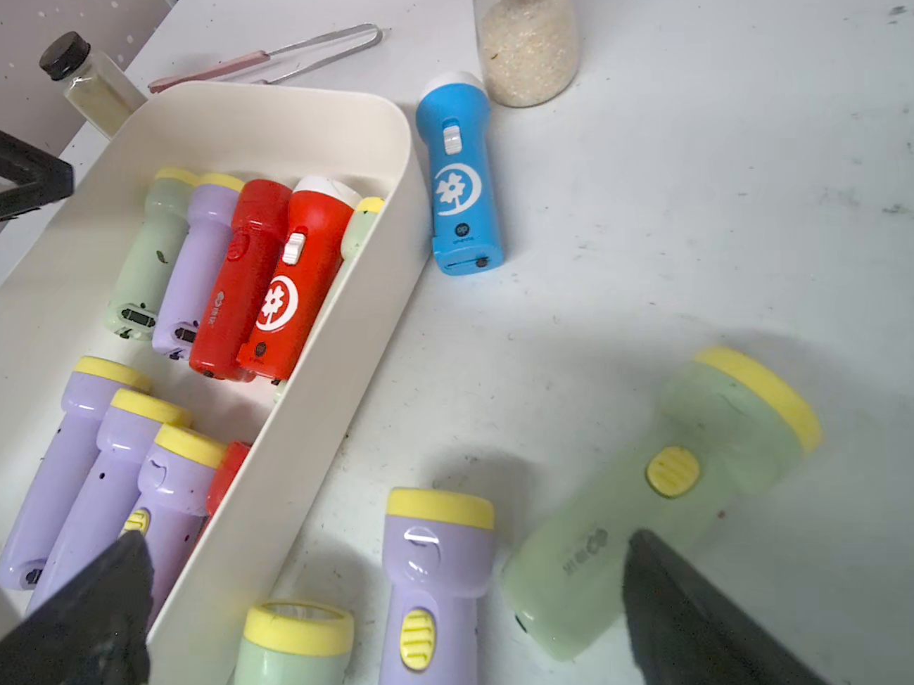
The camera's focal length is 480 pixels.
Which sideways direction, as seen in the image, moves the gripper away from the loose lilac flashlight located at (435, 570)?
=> Left.
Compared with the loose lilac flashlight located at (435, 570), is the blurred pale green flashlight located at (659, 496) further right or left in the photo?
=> Right.
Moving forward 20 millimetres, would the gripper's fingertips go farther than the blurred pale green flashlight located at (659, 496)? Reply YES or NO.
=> NO.
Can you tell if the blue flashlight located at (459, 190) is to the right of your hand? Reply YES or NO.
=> YES.
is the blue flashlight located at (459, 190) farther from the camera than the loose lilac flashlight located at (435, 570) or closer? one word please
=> Farther.
